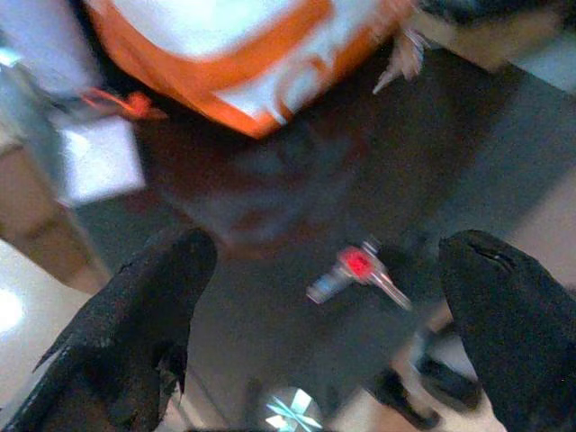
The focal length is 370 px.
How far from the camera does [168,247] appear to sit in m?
0.080

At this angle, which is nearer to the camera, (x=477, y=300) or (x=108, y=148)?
(x=477, y=300)

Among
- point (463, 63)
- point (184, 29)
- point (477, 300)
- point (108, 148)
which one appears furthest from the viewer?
point (463, 63)

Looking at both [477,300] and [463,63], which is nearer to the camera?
[477,300]

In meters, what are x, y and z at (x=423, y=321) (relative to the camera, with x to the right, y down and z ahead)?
(0.083, 0.065, 0.231)

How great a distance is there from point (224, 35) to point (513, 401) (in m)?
0.236

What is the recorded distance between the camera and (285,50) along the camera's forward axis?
0.847ft

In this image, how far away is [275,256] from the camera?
25.4cm

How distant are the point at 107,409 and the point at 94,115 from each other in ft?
1.051

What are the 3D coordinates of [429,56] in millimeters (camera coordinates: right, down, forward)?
(140, -163, 369)

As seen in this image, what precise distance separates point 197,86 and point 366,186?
145 mm

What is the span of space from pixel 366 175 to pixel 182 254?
22.8cm

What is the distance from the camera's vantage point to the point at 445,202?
0.277m

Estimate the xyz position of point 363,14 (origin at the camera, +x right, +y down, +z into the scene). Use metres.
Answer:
(0.057, -0.159, 0.287)

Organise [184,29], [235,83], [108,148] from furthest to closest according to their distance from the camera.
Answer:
1. [108,148]
2. [235,83]
3. [184,29]

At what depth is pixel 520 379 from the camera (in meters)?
0.068

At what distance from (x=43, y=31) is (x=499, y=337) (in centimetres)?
35.0

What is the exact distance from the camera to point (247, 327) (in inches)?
9.05

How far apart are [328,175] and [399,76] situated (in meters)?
0.141

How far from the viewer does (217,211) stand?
0.897ft

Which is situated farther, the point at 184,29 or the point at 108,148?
the point at 108,148

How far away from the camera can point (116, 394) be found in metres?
0.060

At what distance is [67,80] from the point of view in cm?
31.3
